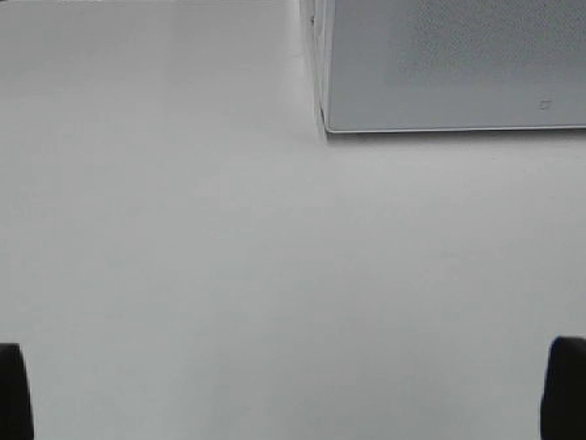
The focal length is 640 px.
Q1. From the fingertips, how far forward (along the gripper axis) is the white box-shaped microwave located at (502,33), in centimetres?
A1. 36.7 centimetres

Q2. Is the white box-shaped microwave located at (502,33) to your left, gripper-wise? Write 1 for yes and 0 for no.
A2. 0

